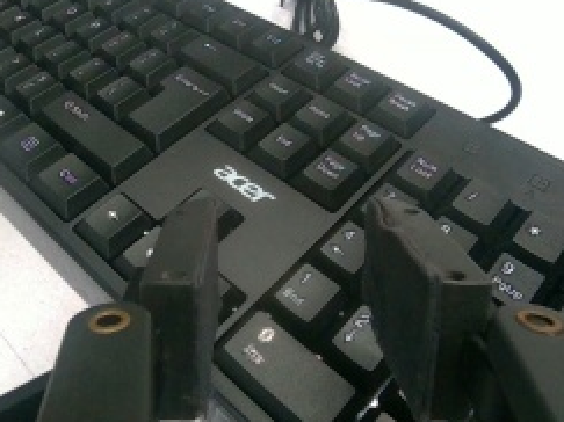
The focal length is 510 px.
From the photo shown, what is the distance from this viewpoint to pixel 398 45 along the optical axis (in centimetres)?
24.4

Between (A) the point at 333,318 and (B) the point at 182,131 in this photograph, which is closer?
(A) the point at 333,318

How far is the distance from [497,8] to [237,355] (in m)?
0.238

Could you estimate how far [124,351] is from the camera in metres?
0.063

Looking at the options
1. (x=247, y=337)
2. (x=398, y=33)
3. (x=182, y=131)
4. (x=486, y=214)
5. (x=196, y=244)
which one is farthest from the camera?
(x=398, y=33)

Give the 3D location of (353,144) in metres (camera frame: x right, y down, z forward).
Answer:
(0.023, -0.021, 0.166)

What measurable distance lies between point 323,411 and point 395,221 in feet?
0.167

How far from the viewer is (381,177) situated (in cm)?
16.2

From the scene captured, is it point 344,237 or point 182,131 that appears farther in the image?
point 182,131

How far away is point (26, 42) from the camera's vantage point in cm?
20.5

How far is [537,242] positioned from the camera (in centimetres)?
14.4

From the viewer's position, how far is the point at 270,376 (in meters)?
0.120

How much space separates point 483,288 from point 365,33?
0.203 meters

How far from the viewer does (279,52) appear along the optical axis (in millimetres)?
198

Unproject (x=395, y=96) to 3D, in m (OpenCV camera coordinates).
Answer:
(0.040, -0.041, 0.181)

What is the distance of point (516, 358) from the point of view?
0.064 m

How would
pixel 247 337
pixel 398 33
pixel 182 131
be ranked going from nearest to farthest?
pixel 247 337 → pixel 182 131 → pixel 398 33

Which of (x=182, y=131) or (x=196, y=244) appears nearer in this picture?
(x=196, y=244)

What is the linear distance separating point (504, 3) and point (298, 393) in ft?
0.801

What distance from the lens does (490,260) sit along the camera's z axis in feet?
0.480

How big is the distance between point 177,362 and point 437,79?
0.193 metres

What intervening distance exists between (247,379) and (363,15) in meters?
0.204

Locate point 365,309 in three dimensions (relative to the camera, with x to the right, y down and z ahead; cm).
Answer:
(2.1, 2.5, 13.0)
